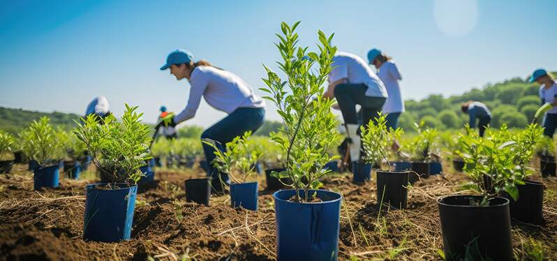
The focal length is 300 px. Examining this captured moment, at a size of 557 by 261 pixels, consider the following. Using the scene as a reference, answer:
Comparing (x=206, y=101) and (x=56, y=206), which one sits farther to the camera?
(x=206, y=101)

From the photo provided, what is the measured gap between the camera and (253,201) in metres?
2.91

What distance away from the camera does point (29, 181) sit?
4270 millimetres

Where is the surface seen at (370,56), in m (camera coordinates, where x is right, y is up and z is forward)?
(1.62, 1.31, 5.27)

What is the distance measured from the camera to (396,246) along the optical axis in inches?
77.0

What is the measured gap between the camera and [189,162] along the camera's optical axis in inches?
370

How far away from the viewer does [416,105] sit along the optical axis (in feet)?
142

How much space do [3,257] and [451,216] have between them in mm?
2128

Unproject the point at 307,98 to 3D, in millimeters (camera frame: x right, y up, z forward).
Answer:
(162, 177, 1660)

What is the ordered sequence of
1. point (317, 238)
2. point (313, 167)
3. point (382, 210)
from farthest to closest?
point (382, 210) → point (313, 167) → point (317, 238)

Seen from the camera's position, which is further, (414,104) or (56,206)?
(414,104)

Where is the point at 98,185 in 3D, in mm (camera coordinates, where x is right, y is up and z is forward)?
(-1347, -416, 2230)

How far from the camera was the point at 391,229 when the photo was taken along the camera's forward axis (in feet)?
7.28

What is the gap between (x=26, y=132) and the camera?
15.2 feet

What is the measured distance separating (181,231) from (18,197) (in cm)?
238

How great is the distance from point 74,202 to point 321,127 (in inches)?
99.8

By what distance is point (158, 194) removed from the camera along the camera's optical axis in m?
3.68

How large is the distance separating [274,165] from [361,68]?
4.61m

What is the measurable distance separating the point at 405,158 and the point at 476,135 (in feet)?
9.12

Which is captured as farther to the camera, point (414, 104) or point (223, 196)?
point (414, 104)

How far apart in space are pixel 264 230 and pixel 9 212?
2350 mm

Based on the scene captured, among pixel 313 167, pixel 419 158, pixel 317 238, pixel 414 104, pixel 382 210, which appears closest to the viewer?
pixel 317 238

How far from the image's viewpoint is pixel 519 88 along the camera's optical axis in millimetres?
33938
